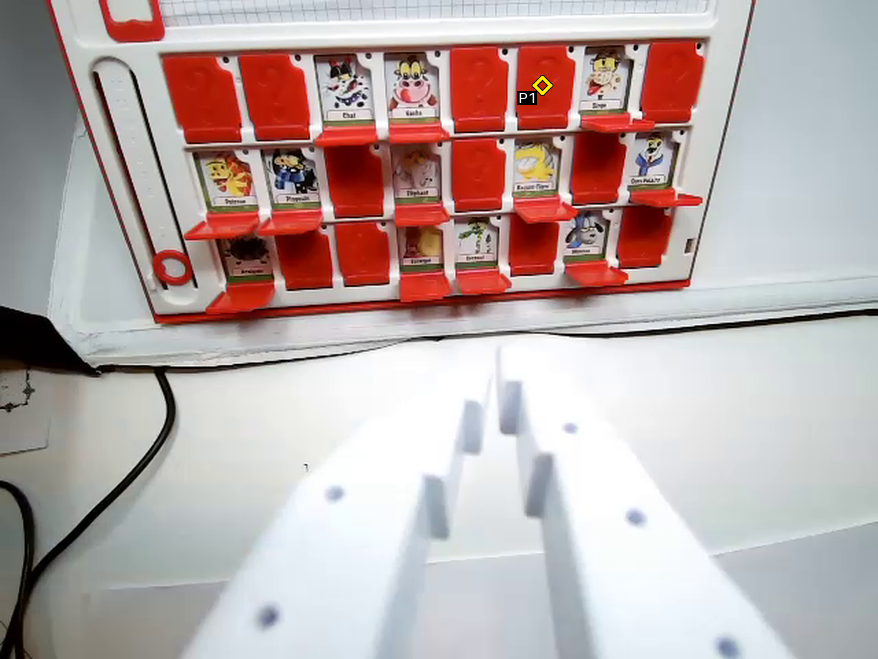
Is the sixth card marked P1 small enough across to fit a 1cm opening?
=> No.
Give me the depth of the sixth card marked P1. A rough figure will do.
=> 23cm.
